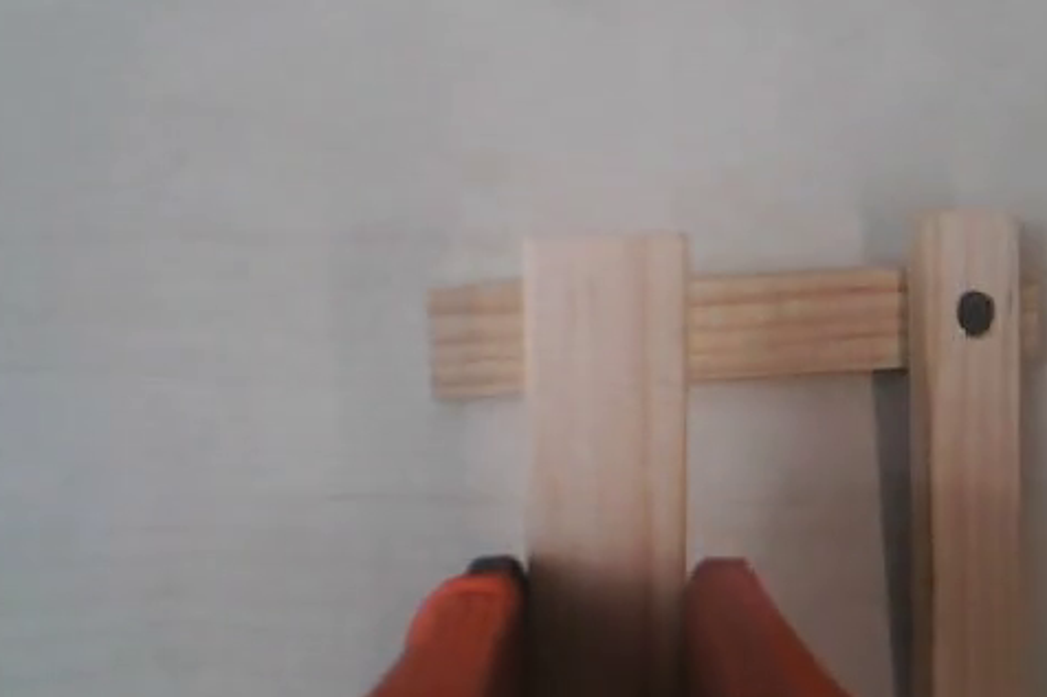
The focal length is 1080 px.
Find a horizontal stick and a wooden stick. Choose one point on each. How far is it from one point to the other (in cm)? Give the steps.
Horizontal stick: at (819, 322), depth ≈ 18.3 cm
Wooden stick: at (605, 300), depth ≈ 10.8 cm
Offset in the image plane ≈ 3.6 cm
Depth offset = 18.3 - 10.8 = 7.5 cm
Distance = √(offset in the image plane² + depth offset²) = √(3.6² + 7.5²) = 8.3 cm
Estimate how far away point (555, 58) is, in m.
0.180
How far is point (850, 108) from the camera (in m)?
0.194
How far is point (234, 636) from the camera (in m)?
0.161
